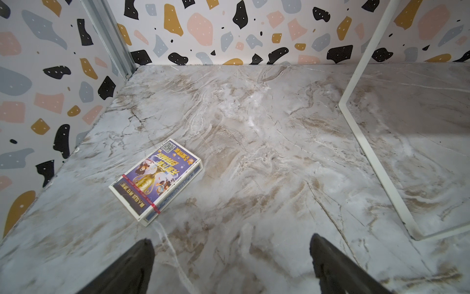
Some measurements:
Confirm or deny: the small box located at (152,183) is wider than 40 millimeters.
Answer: Yes
